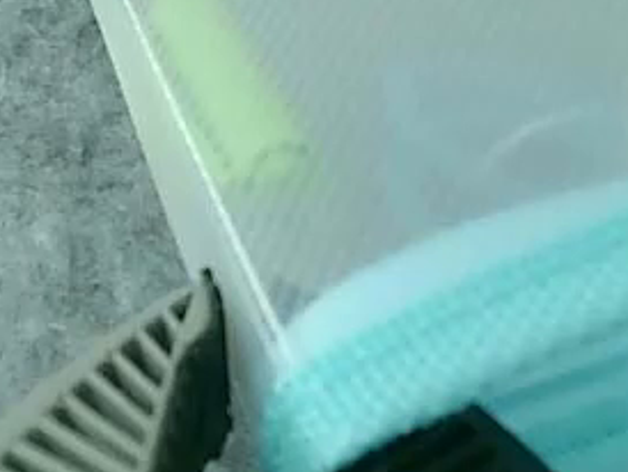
- Is the gap between the camera and the surface at <120, 303> smaller than 9.5 cm? Yes or no?
= no
- Which sits in front relative to the camera, the surface at <33, 335> or the surface at <454, 386>?
= surface at <454, 386>
- Work out how far the surface at <101, 324> is from the camera's viewpoint. Answer in centimeters. Just the number.
= 18.1
- Please tell me the depth of the surface at <108, 273> as seen from the camera. Answer in centimeters. Just the number.
= 18.6
- Let me know the depth of the surface at <95, 239>. Answer in centimeters. Just the number.
= 18.8
- the depth at the surface at <33, 99>? Answer in centimeters. Just the number.
= 19.8
